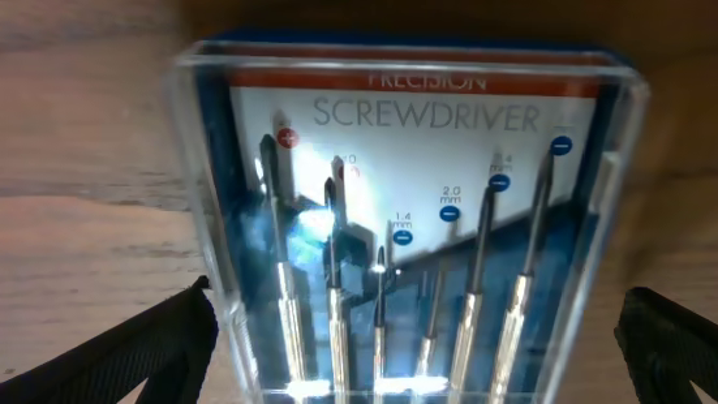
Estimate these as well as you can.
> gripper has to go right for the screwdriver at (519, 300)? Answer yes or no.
yes
